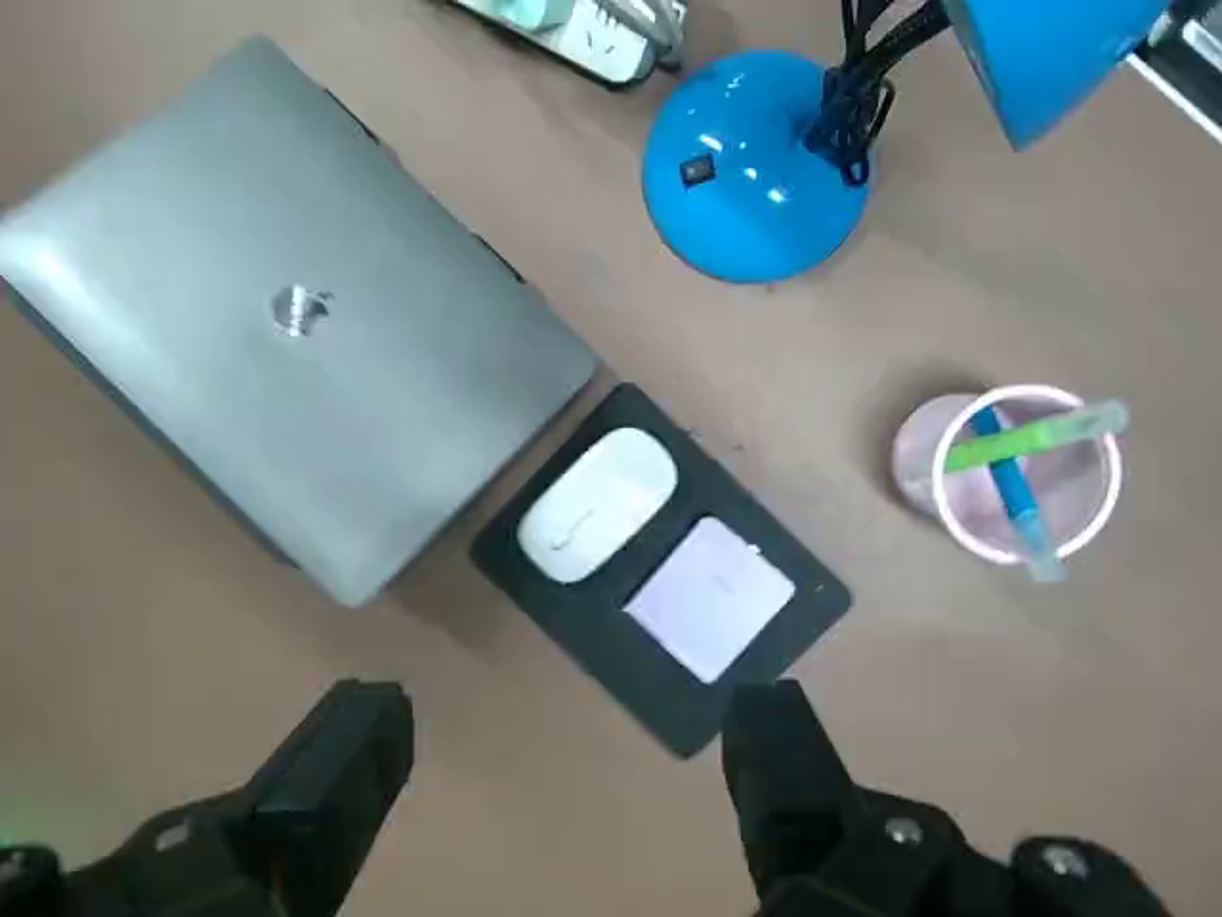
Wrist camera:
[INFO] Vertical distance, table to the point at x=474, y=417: 0.049 meters
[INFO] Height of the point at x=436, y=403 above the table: 0.053 meters
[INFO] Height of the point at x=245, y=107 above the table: 0.042 meters
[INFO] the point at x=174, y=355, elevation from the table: 0.084 meters
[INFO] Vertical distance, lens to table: 0.481 meters
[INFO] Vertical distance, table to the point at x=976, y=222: 0.000 meters
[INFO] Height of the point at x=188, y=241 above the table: 0.068 meters
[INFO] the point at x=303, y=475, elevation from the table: 0.081 meters
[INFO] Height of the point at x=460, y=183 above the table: 0.000 meters
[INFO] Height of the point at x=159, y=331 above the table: 0.083 meters
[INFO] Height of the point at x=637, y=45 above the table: 0.017 meters
